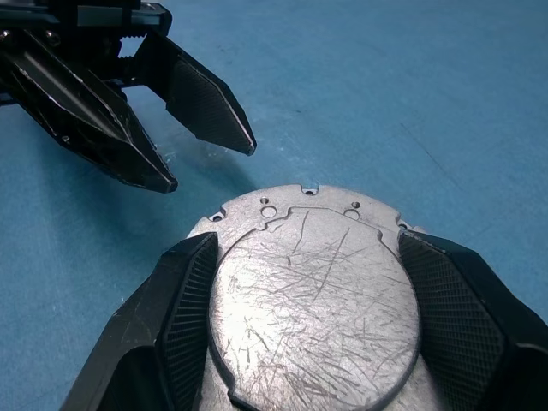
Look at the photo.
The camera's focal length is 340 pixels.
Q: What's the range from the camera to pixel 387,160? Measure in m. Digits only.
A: 0.207
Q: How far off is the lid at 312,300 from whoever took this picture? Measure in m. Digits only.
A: 0.087
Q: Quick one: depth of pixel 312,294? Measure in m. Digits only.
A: 0.089
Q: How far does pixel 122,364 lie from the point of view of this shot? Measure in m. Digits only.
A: 0.058
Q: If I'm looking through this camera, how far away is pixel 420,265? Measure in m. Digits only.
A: 0.088
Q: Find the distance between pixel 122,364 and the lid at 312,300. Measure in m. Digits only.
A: 0.047
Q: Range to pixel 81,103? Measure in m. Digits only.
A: 0.103
